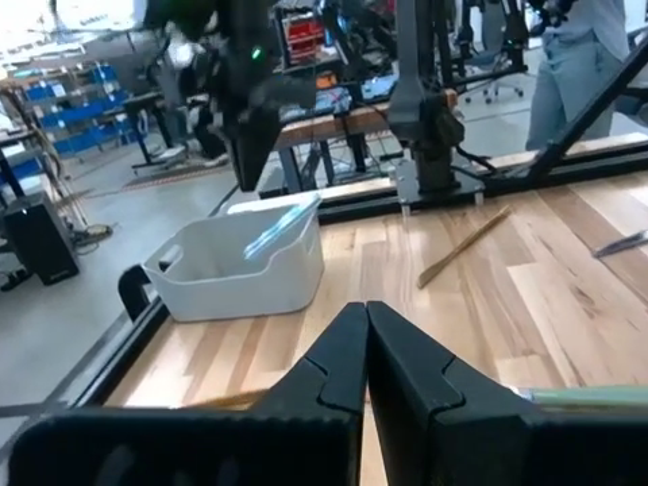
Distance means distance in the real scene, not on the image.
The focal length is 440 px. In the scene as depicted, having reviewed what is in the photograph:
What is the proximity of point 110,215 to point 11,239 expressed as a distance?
140.8 centimetres

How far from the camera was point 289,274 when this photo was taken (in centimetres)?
47.2

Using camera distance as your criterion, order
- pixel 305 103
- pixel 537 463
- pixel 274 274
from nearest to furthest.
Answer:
pixel 537 463
pixel 305 103
pixel 274 274

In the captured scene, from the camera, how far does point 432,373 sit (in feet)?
0.223

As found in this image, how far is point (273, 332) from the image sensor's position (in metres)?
0.467

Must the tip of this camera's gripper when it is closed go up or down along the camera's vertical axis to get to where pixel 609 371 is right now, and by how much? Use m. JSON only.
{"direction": "down", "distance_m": 0.075}

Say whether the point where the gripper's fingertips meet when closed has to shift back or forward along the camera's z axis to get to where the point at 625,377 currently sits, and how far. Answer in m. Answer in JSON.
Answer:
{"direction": "forward", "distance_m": 0.200}

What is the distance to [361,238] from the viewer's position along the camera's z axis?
24.83 inches

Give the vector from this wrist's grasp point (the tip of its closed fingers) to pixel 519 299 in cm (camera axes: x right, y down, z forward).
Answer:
(17.7, 3.4, 30.9)

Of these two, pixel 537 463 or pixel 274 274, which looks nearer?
pixel 537 463

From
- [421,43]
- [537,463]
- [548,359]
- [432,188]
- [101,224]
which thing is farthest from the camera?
[101,224]

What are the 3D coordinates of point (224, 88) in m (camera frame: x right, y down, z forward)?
(-0.095, -0.148, 0.421)

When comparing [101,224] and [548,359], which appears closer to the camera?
[548,359]

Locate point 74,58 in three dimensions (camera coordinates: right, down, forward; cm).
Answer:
(-263.3, -194.9, 463.6)

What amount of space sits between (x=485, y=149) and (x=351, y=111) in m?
1.626

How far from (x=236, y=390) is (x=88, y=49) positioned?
5.456 meters

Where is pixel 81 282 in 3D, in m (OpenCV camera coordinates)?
(-1.760, 0.290, 3.182)

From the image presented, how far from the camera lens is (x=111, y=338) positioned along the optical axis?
234.2 cm

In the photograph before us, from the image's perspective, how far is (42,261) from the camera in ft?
10.833

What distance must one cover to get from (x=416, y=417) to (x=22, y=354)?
2.947 metres

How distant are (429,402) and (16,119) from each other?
518.6 cm

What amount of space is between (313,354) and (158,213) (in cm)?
453.3

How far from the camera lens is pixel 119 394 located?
1.418 ft

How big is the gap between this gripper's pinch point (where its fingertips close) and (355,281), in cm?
41.8

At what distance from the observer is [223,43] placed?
1.368 feet

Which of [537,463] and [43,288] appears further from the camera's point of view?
[43,288]

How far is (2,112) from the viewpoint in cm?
405.5
